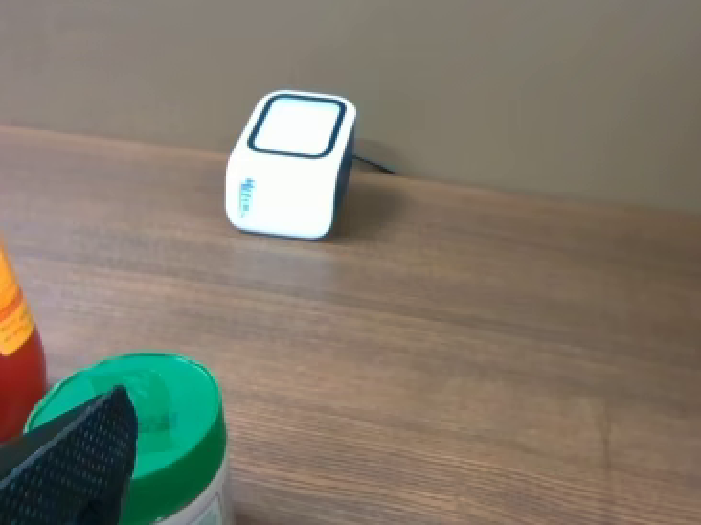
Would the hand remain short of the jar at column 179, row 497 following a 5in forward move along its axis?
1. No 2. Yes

1.

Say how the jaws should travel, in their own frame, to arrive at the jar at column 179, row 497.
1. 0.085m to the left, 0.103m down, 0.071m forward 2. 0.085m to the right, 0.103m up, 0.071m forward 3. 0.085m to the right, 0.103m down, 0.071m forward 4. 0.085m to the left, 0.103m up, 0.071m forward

1.

